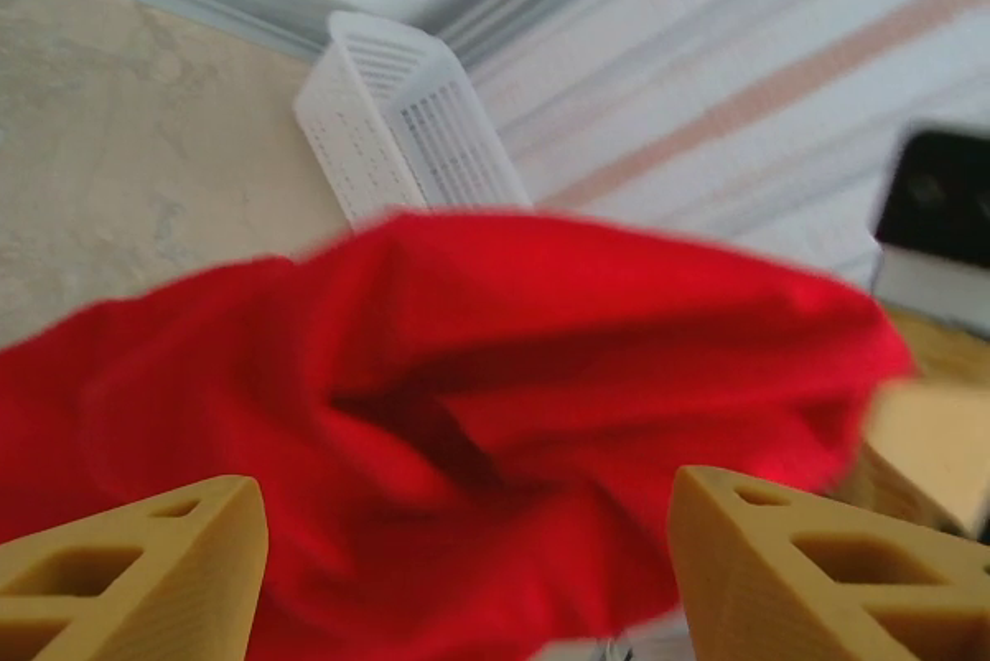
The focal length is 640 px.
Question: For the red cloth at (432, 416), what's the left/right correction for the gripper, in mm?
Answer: left 7 mm

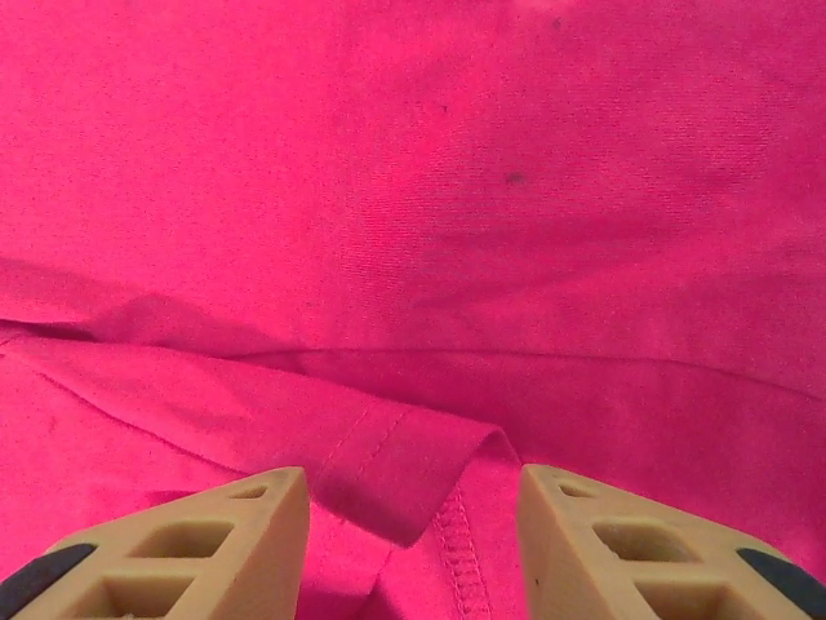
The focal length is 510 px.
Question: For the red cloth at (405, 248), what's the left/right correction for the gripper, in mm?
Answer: left 2 mm

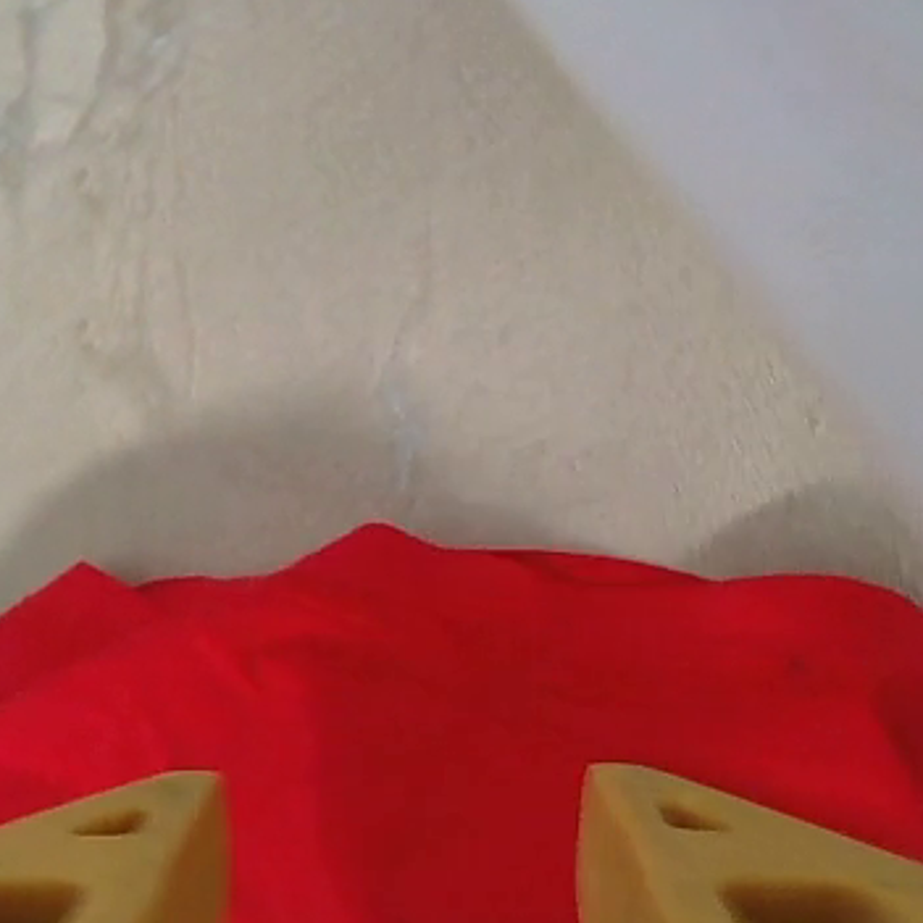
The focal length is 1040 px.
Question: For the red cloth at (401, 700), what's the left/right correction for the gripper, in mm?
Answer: left 1 mm

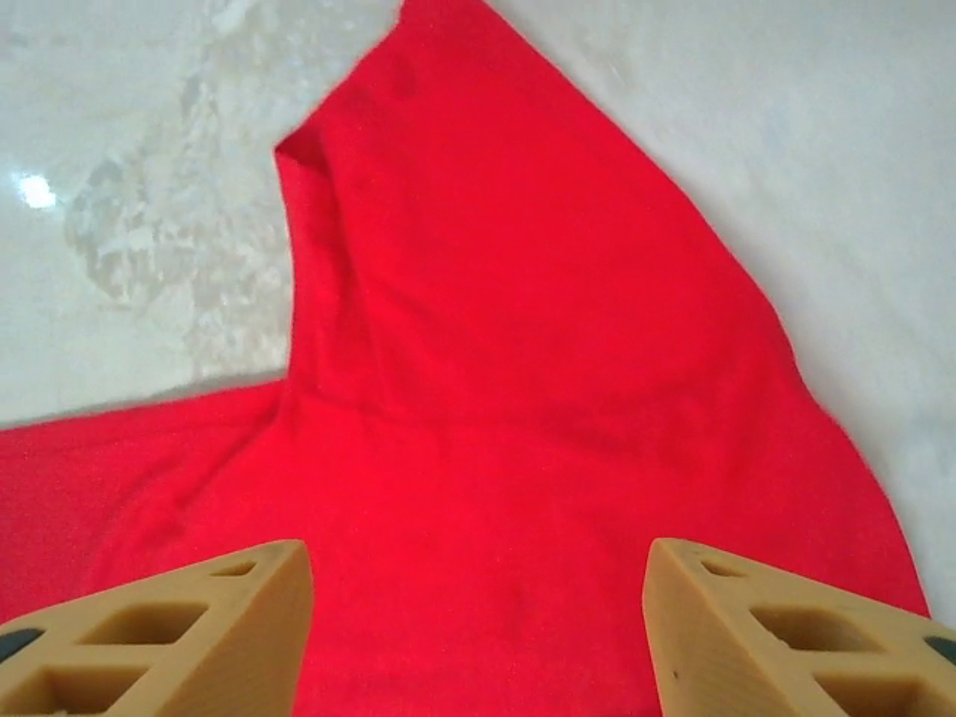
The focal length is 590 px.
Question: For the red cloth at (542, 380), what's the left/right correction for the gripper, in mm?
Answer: right 26 mm

